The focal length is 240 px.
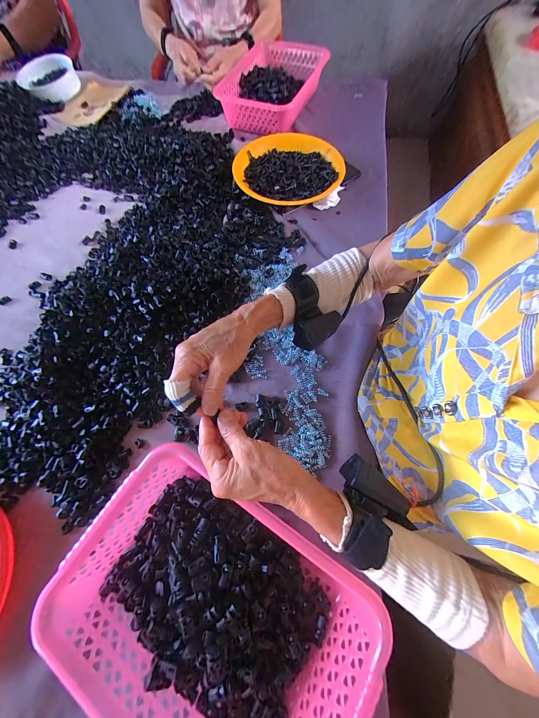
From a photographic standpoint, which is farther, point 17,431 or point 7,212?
point 7,212

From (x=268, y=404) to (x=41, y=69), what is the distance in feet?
4.058

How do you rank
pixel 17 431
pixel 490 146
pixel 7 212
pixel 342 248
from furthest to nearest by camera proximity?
pixel 490 146, pixel 7 212, pixel 342 248, pixel 17 431

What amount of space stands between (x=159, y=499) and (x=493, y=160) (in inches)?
19.31

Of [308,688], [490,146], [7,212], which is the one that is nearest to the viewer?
[308,688]

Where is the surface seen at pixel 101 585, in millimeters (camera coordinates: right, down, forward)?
(-204, 275, 290)

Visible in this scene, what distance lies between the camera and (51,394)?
358 millimetres

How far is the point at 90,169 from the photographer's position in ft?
2.005

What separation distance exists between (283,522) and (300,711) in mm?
190

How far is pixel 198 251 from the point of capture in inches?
17.81

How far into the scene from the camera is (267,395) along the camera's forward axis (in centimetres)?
38.7

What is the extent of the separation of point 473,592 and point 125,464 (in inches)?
16.52

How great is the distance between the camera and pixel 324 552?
0.250 m

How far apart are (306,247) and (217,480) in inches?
17.93

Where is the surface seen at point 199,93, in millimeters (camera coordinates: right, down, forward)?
(-209, -793, 710)

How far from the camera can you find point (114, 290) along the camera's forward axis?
0.414 metres

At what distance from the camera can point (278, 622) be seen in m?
0.270

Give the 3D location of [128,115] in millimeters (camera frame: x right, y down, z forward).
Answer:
(-401, -694, 678)

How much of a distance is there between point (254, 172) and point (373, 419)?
23.07 inches

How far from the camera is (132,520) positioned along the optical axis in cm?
29.9

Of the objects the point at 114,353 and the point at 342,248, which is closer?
the point at 114,353

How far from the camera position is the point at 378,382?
14.43 inches
